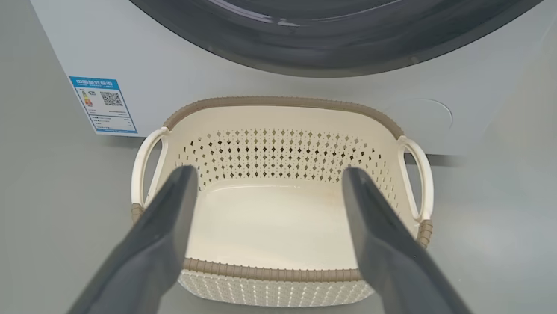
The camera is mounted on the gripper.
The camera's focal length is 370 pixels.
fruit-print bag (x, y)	Fruit-print bag not found.
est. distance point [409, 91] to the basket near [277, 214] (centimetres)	24.0
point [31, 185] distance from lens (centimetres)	53.0
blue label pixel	[102, 104]
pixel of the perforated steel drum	Not in frame.
